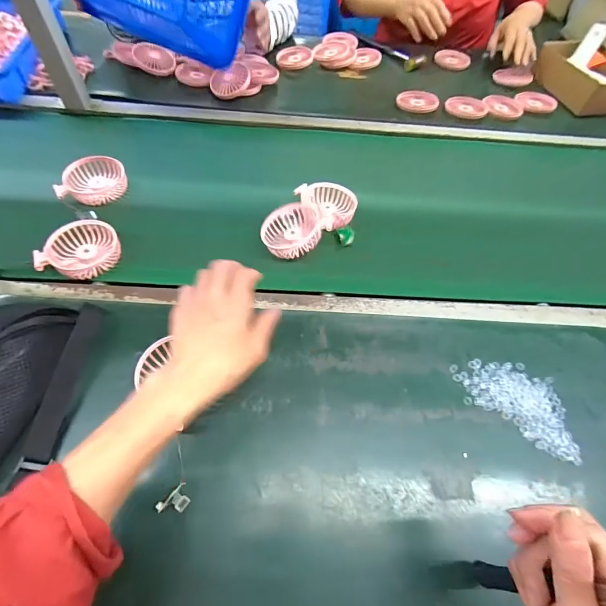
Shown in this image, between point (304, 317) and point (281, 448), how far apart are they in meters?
0.165

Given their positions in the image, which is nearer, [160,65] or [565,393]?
[565,393]

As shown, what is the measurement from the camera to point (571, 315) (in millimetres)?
518

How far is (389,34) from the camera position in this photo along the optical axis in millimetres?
1013

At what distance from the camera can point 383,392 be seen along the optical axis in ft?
1.411

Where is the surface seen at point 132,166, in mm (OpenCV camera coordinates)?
(-426, -342, 887)

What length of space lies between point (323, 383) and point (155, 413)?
202 millimetres

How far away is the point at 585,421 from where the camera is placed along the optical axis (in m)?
0.433

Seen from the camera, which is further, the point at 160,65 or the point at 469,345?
the point at 160,65

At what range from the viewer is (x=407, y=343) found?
1.520 ft

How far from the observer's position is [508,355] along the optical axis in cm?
47.4

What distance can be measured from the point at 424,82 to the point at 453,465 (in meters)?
1.047

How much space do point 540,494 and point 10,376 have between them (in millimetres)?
575

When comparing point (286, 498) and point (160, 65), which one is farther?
point (160, 65)

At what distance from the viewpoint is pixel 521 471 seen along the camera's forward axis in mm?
400

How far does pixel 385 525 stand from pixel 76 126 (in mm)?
947

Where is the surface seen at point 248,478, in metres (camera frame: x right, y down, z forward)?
(-0.058, 0.185, 0.373)

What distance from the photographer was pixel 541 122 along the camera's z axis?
753 mm

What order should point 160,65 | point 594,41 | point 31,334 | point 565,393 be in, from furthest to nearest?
1. point 594,41
2. point 160,65
3. point 565,393
4. point 31,334

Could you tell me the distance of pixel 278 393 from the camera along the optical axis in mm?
420

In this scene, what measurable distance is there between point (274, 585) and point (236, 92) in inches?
31.61

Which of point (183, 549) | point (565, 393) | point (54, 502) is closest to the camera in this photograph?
point (54, 502)

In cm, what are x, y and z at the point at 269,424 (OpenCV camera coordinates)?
(-3.8, 13.8, 40.2)
